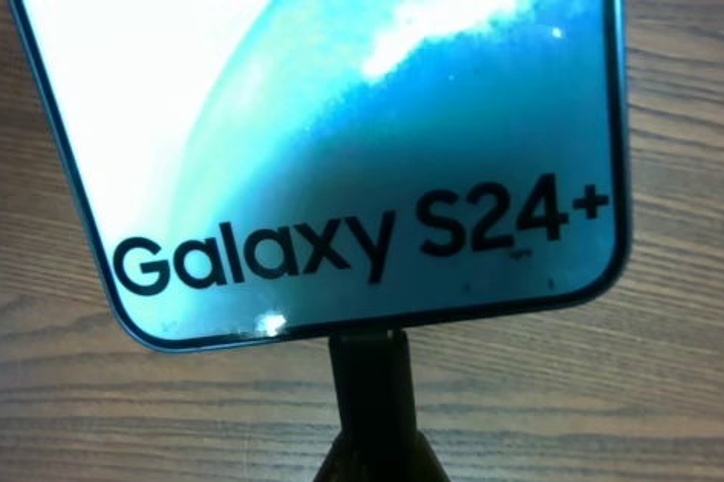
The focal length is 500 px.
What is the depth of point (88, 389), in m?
0.25
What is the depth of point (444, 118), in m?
0.06
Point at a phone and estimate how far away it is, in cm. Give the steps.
Location: (346, 158)
Opposite edges: (69, 175), (628, 175)
Span in the image = 628 − 69 = 559 px
True span ≈ 7.4 cm
Depth = focal length × true span / span in the image = 500 × 7.4 / 559 = 6.6 cm
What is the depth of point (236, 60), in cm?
6.1
